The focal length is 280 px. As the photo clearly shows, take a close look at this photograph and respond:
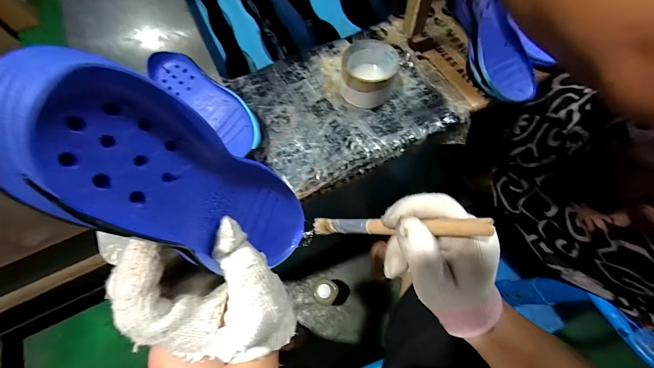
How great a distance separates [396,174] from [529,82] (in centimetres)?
32.4

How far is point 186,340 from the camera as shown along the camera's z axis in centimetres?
16.5

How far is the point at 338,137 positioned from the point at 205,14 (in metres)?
0.448

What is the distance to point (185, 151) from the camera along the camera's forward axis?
0.156m

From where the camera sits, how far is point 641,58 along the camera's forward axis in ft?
0.595

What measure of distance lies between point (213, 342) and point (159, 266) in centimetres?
6.1

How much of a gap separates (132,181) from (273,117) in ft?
0.990

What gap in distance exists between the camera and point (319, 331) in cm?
87.1

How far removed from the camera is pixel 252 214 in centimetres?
22.4

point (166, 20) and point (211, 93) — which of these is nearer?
point (211, 93)

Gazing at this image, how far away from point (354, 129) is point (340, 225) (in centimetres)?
19.3

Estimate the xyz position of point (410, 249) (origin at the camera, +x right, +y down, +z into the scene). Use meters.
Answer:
(0.055, 0.043, 0.184)

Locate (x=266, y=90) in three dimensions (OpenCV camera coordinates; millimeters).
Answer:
(-94, -147, 440)

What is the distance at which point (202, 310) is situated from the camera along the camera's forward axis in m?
0.175

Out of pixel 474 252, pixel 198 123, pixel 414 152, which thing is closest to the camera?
pixel 198 123

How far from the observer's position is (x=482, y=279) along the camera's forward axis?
0.610 feet

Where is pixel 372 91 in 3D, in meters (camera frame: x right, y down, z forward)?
(0.062, -0.127, 0.385)

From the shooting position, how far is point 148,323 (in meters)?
0.149

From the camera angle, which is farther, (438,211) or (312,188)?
(312,188)

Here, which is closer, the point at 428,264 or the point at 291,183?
the point at 428,264

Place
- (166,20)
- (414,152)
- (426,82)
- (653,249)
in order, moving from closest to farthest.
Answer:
1. (653,249)
2. (426,82)
3. (166,20)
4. (414,152)

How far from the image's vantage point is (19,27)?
45.46 inches

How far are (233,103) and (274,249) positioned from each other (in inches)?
9.21
